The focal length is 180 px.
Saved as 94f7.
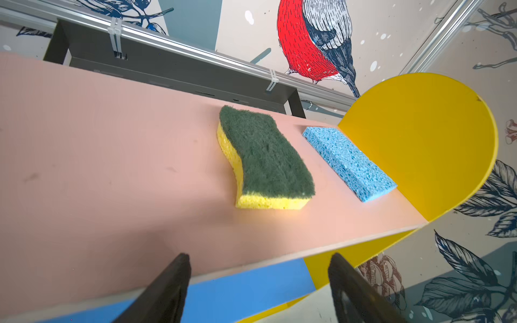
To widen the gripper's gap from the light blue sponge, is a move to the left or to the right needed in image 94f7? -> Left.
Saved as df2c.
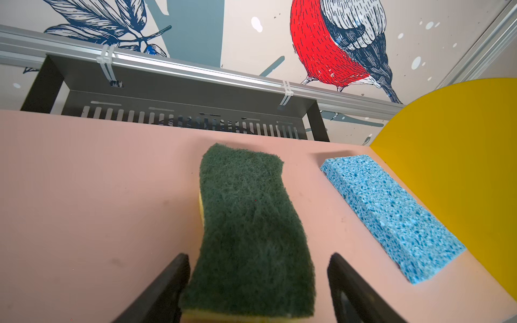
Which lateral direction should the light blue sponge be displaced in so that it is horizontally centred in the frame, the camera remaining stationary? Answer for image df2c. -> Left.
